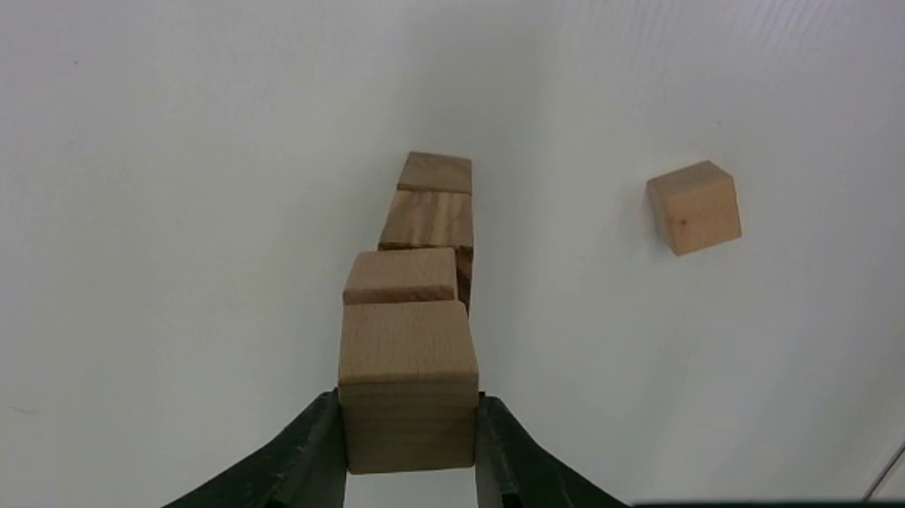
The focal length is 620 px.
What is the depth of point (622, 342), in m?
0.335
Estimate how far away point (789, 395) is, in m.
0.346
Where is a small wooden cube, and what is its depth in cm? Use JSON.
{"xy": [425, 219], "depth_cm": 21.0}
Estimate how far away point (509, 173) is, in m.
0.294
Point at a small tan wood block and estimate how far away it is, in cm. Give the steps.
Position in the image: (694, 203)
Edges: (685, 169), (708, 245)
Size in the image = √((708 − 685)² + (245 − 169)²) = 79 px
True size ≈ 3.7 cm
Depth = focal length × true size ÷ size in the image = 620 × 3.7 ÷ 79 = 29.0 cm
